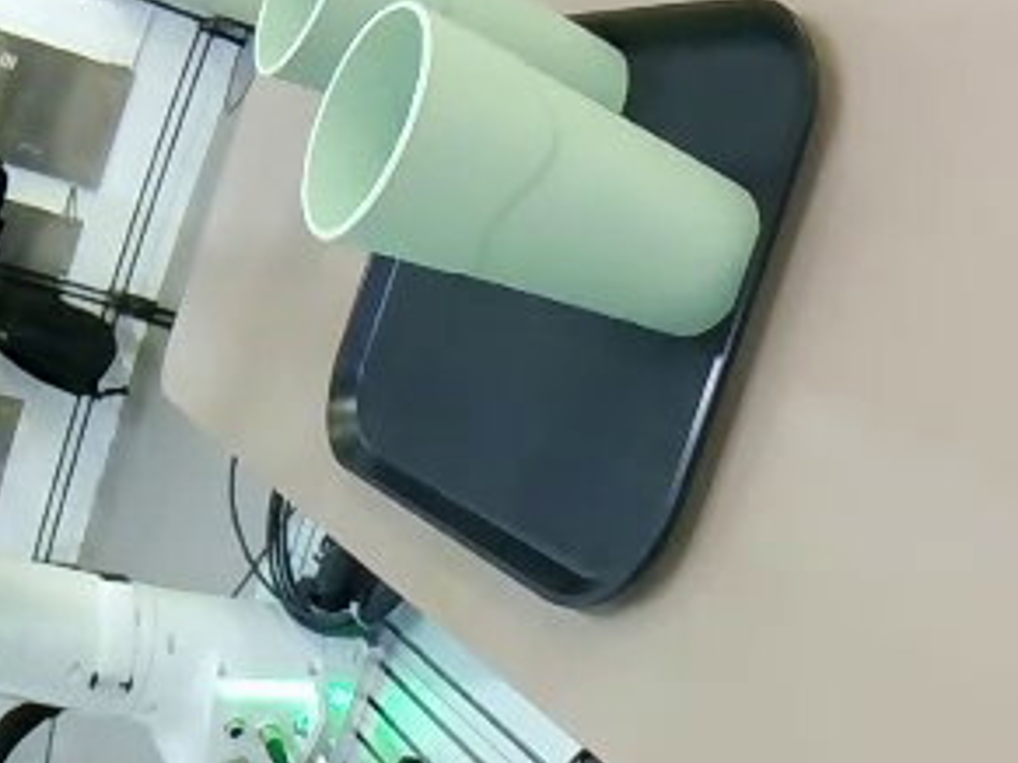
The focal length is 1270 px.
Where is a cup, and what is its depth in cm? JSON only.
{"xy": [456, 162], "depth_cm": 39.1}
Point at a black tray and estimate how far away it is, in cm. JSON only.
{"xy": [533, 425], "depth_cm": 58.1}
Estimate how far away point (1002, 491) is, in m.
0.358
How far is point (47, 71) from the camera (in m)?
3.851
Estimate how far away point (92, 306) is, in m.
4.056
